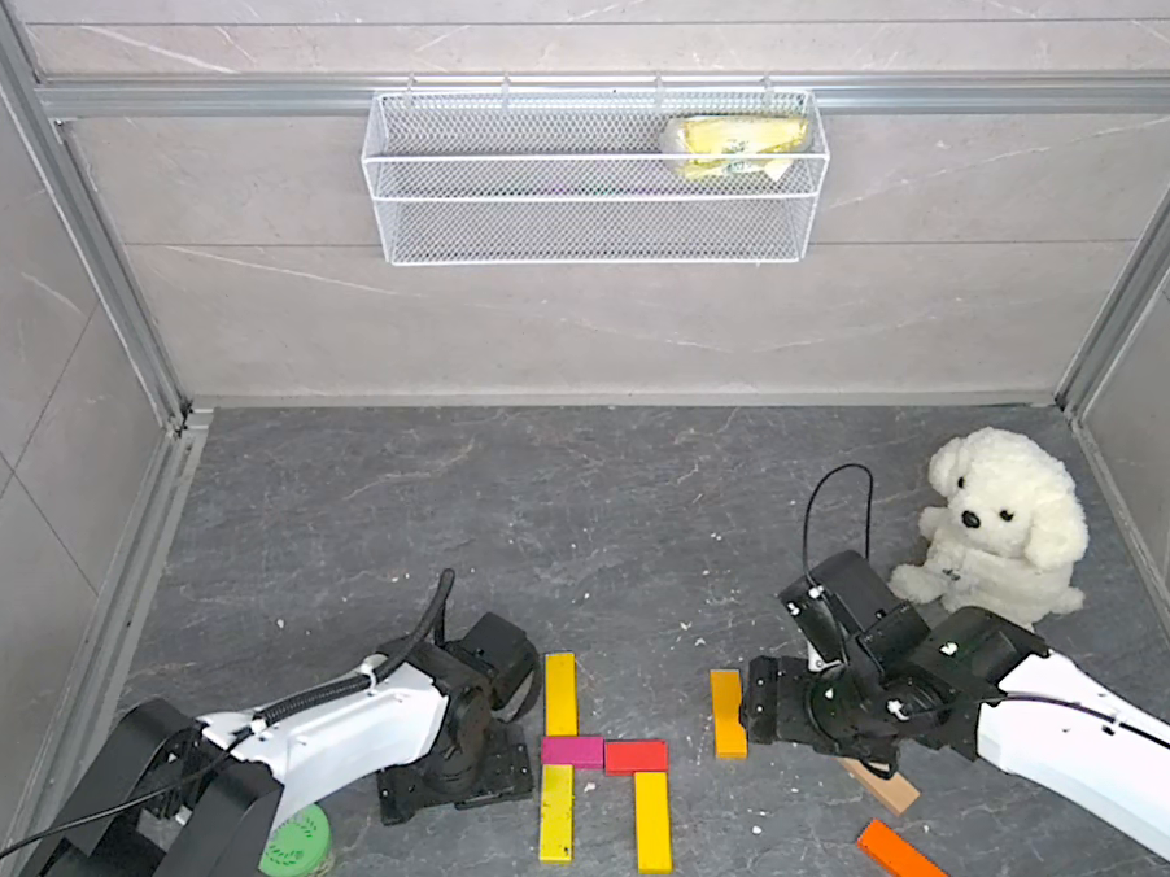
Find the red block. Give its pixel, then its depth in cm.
(623, 758), 91.9 cm
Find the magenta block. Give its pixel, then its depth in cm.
(586, 749), 92.6 cm
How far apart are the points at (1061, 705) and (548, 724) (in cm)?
51.8
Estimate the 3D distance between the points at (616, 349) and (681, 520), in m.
0.249
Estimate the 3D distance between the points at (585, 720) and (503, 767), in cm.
14.7
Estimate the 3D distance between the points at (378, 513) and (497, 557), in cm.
15.9
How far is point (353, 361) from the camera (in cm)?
123.3
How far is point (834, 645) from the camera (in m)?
0.647
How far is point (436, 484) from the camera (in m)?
1.150
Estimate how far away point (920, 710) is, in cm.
56.7
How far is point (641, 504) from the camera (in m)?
1.130
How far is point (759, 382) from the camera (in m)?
1.255
